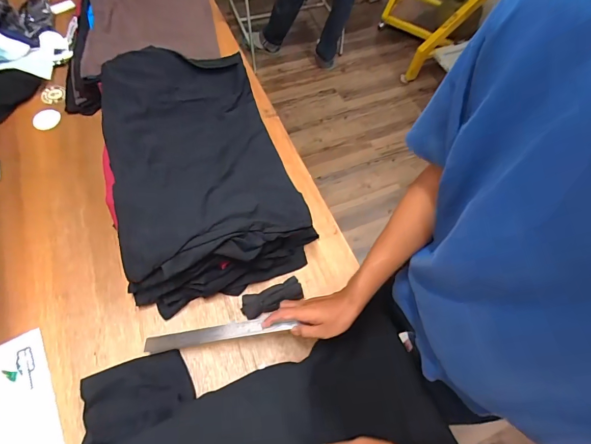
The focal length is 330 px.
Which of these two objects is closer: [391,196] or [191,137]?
[191,137]

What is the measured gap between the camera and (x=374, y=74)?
2291mm

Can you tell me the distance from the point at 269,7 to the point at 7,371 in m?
2.622

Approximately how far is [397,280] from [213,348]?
1.238 feet

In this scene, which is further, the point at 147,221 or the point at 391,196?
the point at 391,196

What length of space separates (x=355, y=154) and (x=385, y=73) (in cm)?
79.7

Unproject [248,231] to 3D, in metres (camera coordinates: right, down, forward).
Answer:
(-0.087, 0.018, 0.612)

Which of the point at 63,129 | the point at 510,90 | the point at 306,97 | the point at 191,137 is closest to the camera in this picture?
the point at 510,90

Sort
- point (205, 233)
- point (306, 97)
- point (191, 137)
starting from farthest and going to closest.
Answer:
1. point (306, 97)
2. point (191, 137)
3. point (205, 233)

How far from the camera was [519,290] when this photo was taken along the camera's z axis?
0.320 metres

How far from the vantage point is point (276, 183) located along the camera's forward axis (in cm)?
70.2

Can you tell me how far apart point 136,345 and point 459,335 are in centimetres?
56.7

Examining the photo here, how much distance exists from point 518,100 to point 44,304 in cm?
82.6

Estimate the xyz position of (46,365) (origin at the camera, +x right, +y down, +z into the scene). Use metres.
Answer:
(-0.473, 0.271, 0.616)

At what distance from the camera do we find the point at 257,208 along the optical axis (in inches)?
25.22

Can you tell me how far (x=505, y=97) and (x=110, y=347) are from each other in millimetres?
723

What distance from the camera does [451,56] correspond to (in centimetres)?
202.2

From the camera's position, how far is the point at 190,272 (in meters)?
0.609

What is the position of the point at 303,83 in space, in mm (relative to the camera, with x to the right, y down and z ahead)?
(47, -881, 2130)

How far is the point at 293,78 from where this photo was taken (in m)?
2.152

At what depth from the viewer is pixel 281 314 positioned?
0.581 metres

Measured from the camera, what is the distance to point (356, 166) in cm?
187.0

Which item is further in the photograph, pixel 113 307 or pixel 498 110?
pixel 113 307
